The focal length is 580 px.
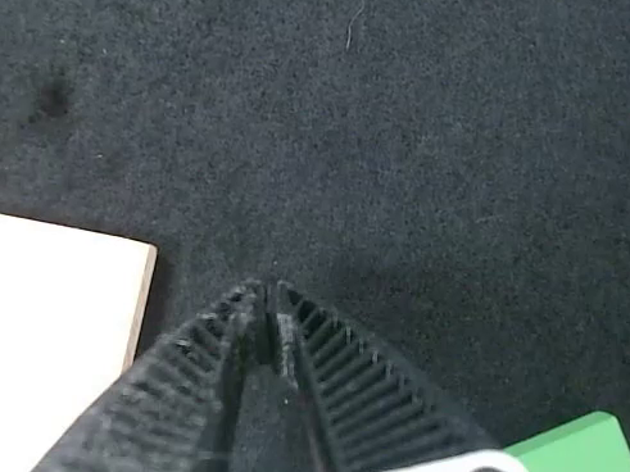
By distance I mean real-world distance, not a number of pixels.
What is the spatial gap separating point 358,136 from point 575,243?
0.066 metres

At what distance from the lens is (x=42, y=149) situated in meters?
0.151

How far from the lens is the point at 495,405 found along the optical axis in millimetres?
153

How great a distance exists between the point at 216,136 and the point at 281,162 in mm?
19

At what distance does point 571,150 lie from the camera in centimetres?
16.2

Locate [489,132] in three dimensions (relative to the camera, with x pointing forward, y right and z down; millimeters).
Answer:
(161, 48, -29)

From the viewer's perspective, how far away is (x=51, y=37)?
6.10 inches

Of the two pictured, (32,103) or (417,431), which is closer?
(417,431)

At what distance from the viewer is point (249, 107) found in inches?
6.18

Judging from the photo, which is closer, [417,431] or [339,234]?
[417,431]

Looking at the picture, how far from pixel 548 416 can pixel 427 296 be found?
43 millimetres

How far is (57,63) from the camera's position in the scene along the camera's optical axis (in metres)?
0.154

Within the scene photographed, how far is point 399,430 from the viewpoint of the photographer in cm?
9.0

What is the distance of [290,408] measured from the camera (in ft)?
0.486

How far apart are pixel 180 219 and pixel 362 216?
0.048 metres

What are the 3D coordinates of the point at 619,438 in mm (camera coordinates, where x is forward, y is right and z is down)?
(144, 74, 49)

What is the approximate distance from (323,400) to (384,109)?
0.090 meters

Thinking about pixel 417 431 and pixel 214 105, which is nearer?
pixel 417 431

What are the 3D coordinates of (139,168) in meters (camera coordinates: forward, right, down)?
(0.153, -0.046, -0.018)

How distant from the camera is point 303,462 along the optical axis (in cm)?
14.7

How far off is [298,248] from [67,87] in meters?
0.074
